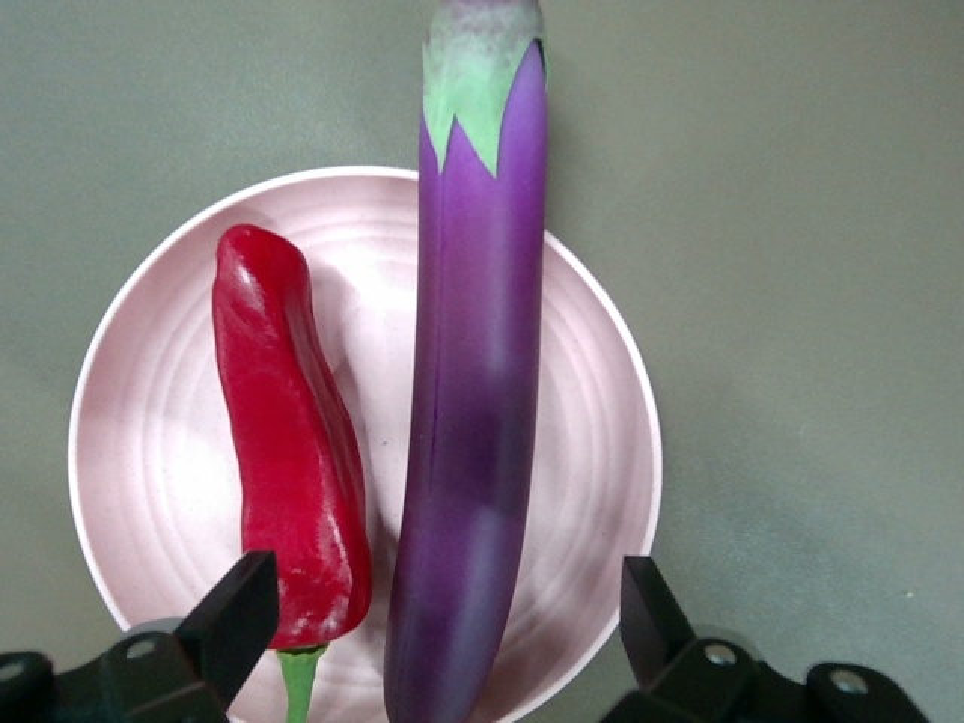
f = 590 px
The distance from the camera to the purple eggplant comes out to 0.159 m.
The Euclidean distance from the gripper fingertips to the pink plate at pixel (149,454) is 0.125 m.
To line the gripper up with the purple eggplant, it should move 0.007 m right and 0.060 m up.
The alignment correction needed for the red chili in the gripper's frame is 0.052 m left and 0.034 m up.
